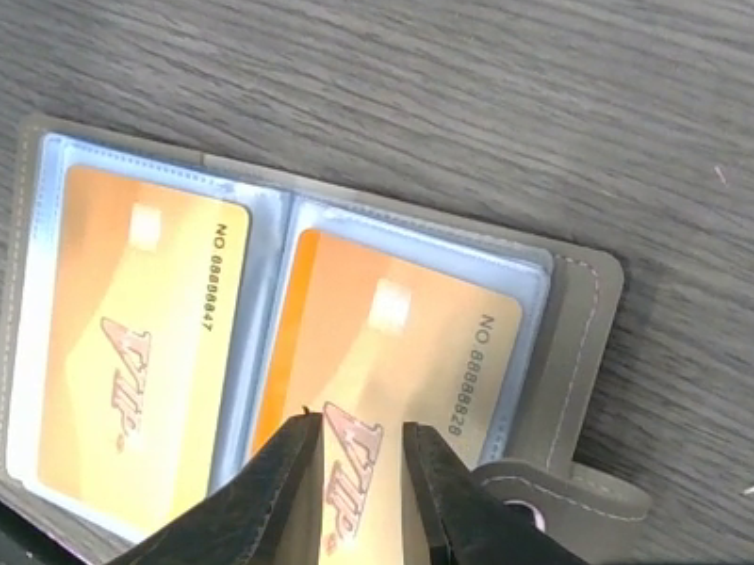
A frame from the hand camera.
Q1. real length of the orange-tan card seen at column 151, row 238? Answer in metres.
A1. 0.085 m.

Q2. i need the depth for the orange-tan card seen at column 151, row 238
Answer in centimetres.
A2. 19.1 cm.

